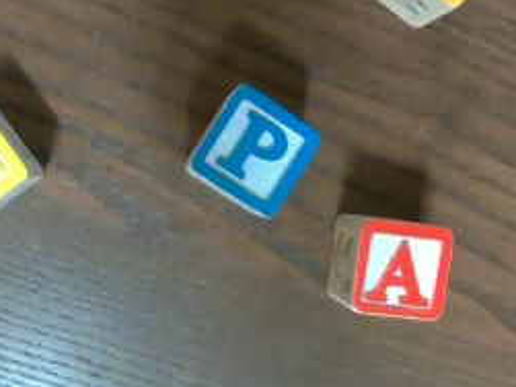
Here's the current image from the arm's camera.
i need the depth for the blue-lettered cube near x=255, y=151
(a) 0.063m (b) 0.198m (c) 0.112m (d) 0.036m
b
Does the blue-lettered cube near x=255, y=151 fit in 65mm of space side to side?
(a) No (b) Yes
b
